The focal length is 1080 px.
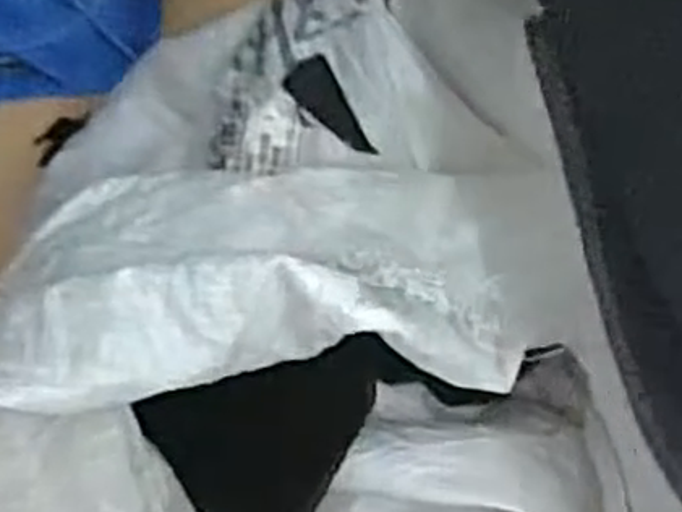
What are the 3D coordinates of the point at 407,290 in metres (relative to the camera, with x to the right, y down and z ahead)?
(0.031, 0.015, 0.477)

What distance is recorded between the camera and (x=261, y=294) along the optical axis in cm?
45.8

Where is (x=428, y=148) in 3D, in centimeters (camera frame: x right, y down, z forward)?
(4.5, -5.3, 53.8)

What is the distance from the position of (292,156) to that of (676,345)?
24.5 centimetres

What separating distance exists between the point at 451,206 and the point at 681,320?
17.7cm

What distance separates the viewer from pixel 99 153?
0.577 m

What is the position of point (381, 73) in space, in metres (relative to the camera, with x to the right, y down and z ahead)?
(0.022, -0.089, 0.535)

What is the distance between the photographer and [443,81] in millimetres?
532

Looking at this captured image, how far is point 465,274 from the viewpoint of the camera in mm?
489

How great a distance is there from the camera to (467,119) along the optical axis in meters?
0.530

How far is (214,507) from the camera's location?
20.24 inches

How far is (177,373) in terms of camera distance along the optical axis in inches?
17.63

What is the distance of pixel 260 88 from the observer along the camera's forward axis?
0.547m

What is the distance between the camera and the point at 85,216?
513mm
